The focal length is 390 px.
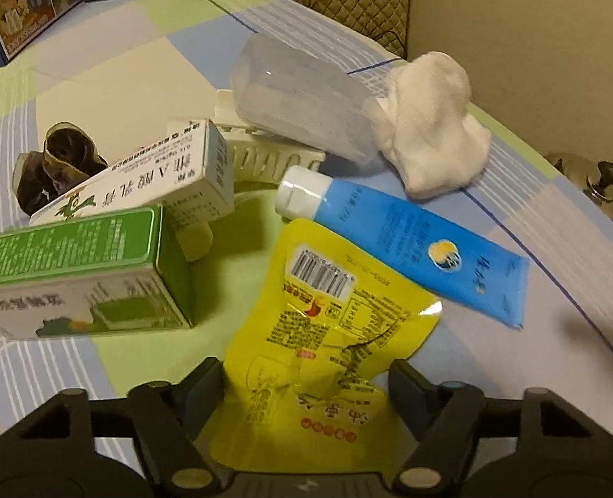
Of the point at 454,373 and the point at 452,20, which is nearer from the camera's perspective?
the point at 454,373

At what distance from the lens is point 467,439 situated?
6.9 centimetres

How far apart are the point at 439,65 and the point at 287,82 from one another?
9.3 centimetres

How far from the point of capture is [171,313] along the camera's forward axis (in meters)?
0.16

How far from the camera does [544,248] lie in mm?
204

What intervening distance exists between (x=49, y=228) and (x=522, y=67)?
31.61 inches

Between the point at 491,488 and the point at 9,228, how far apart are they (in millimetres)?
285

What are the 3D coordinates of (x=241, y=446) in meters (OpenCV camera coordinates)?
(-0.026, 0.079, 0.141)

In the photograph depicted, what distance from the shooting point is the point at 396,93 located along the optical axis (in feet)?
0.70

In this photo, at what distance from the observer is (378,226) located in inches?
7.44

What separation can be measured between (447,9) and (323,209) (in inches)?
30.49

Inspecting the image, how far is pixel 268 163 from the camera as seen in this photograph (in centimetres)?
20.9

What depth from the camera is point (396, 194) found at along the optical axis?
225 millimetres

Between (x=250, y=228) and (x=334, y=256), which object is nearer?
(x=334, y=256)

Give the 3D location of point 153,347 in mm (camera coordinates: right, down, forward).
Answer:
(-72, 46, 170)

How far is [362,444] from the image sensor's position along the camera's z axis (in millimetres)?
141

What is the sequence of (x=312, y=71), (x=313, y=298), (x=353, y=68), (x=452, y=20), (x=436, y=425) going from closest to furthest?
(x=436, y=425) < (x=313, y=298) < (x=312, y=71) < (x=353, y=68) < (x=452, y=20)

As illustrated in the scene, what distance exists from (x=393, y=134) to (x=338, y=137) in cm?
3.2

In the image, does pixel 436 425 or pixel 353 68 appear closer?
pixel 436 425

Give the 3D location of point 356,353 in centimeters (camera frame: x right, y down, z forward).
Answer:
(2.1, 4.5, 16.1)

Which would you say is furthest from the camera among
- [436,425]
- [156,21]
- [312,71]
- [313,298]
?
[156,21]

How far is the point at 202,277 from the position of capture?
190mm

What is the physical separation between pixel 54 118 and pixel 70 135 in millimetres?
125
